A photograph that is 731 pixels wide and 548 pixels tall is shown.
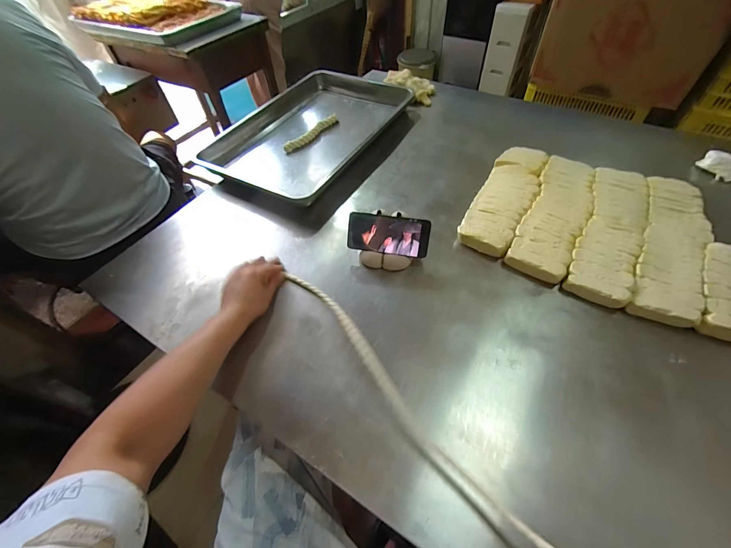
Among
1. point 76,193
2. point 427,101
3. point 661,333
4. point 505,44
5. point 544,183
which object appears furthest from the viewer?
point 505,44

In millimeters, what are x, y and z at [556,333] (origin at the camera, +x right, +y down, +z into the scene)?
(326, 102, 541)

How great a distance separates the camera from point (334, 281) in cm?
64.9

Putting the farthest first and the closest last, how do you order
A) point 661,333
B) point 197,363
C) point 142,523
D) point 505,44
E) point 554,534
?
1. point 505,44
2. point 661,333
3. point 197,363
4. point 554,534
5. point 142,523

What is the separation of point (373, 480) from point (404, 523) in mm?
60

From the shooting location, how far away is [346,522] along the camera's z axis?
81.4cm

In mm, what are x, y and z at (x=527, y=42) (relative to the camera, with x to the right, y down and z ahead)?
(979, -1400, 1918)

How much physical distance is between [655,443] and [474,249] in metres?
0.402

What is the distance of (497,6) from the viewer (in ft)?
5.926

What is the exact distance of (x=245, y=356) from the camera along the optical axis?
22.29 inches

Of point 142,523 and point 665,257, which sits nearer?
point 142,523

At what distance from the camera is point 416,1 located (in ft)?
7.067

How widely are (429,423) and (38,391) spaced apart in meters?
1.381

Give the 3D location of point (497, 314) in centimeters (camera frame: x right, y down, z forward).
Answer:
(23.7, 7.3, 57.0)

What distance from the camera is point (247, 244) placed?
88.2 cm

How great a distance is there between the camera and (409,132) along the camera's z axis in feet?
3.184

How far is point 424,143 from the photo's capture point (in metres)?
0.922

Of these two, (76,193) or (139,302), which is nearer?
(139,302)

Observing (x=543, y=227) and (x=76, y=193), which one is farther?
(x=76, y=193)

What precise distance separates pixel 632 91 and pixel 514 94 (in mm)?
764

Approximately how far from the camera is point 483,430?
1.506 feet

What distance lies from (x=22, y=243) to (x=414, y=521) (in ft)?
3.440

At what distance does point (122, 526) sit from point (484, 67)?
254.0cm
